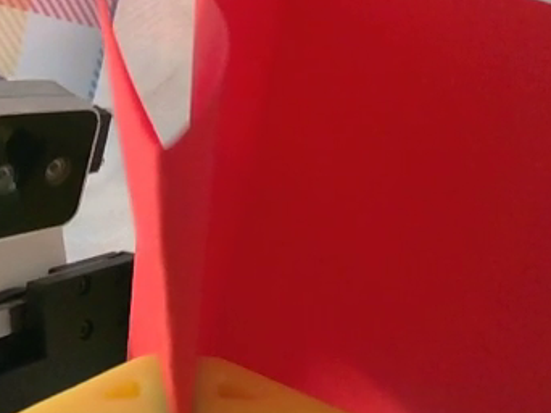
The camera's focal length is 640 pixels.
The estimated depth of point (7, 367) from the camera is 7 in.
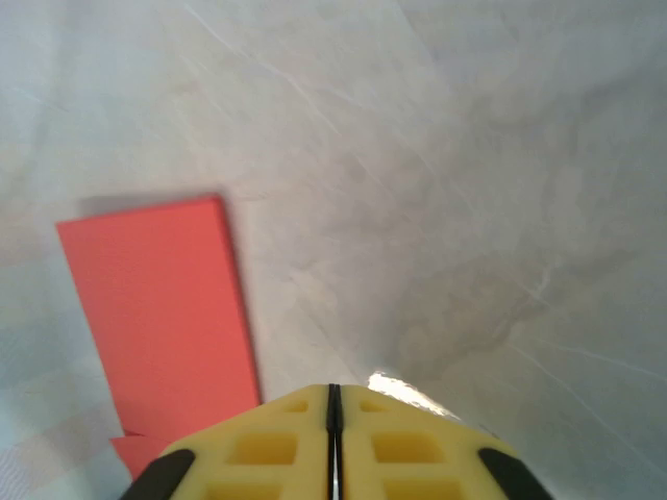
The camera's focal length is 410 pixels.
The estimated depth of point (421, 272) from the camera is 4 in.
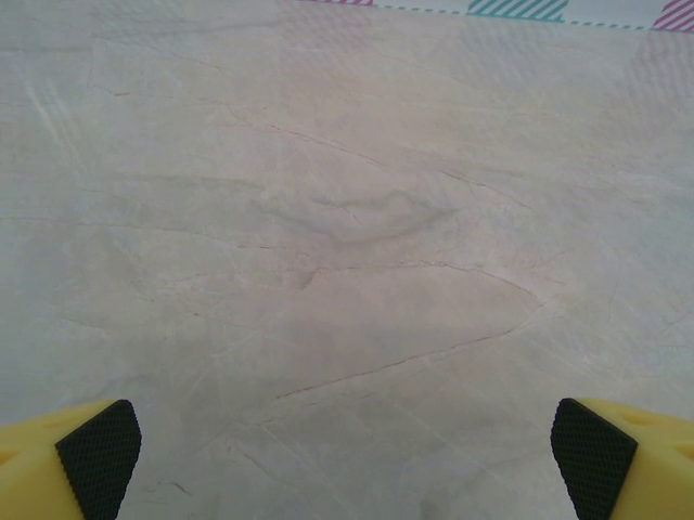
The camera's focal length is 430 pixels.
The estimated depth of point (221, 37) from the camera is 12 in.
